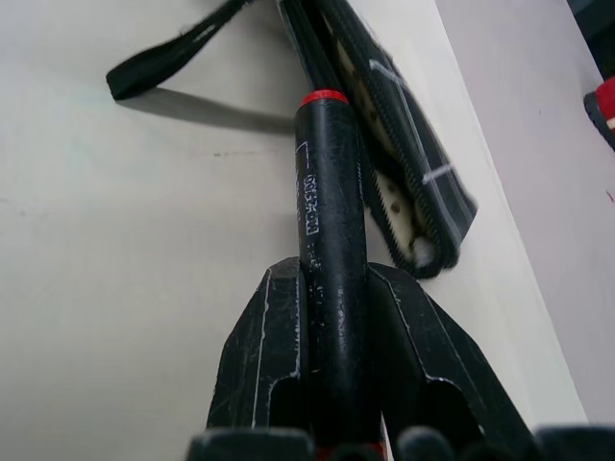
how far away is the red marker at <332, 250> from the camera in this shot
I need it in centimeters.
9.2 centimeters.

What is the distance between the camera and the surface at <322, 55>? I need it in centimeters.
It's about 12.8 centimeters away.

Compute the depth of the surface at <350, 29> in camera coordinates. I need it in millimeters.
132 millimeters from the camera.

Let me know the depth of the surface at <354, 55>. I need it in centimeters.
It's about 13.4 centimeters away.

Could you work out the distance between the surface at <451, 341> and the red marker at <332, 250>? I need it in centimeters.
3.5 centimeters

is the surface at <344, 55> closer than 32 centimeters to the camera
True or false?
true

